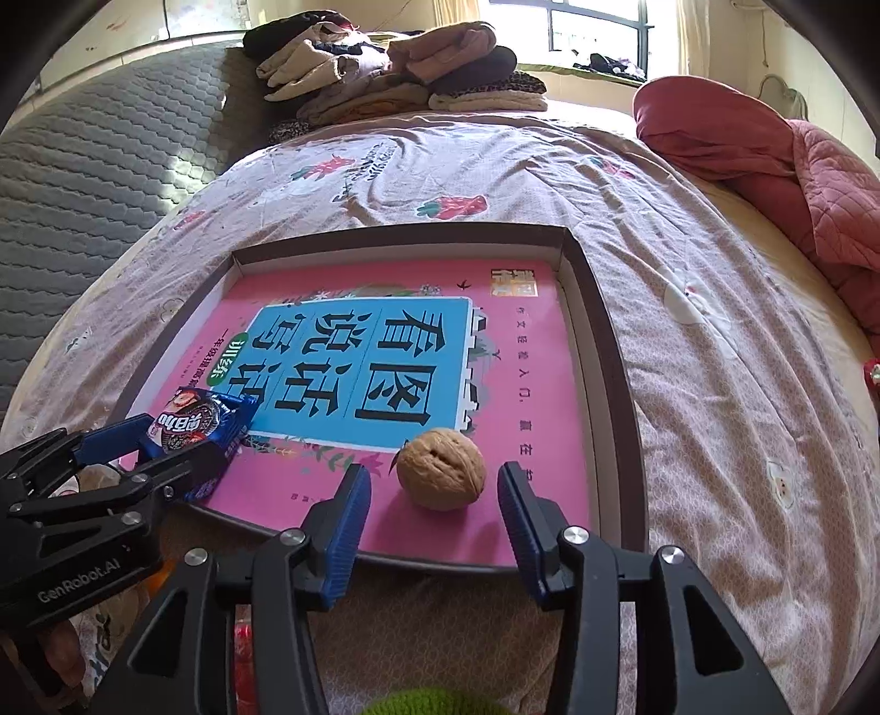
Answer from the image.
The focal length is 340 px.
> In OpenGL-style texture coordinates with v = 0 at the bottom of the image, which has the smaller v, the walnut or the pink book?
The walnut
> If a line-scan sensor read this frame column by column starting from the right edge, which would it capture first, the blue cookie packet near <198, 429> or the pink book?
The pink book
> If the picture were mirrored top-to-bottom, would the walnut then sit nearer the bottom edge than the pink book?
No
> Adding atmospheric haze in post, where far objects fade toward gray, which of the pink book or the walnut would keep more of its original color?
The walnut
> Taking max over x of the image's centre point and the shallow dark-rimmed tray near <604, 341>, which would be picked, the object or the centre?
The object
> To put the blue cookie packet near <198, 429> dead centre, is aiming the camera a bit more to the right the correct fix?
No
